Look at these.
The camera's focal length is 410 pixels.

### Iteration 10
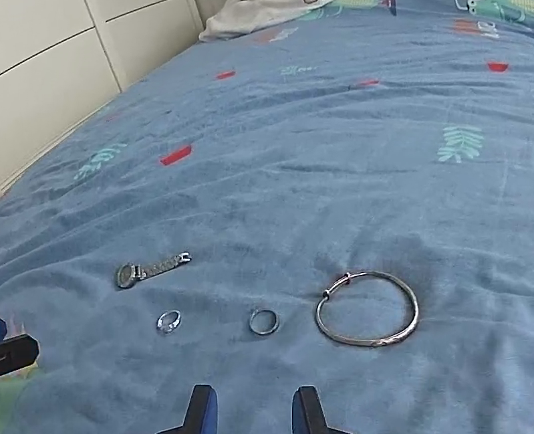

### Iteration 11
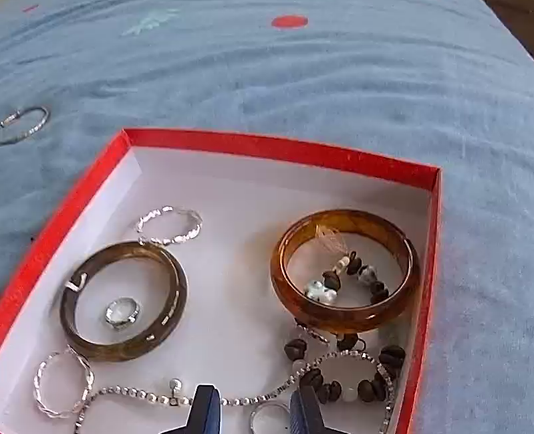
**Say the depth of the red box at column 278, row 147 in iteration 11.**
0.236 m

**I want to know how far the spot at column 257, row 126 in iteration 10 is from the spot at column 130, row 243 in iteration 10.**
0.245 m

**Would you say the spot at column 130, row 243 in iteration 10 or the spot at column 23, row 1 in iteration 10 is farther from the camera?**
The spot at column 23, row 1 in iteration 10

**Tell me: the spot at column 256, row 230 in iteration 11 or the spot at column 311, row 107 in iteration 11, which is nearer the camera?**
The spot at column 256, row 230 in iteration 11

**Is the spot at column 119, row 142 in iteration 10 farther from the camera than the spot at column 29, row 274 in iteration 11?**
Yep

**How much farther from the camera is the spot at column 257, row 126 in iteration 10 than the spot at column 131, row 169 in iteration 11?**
0.273 m

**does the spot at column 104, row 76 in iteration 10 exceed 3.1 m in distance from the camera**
Nope

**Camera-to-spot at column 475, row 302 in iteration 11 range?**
0.190 m

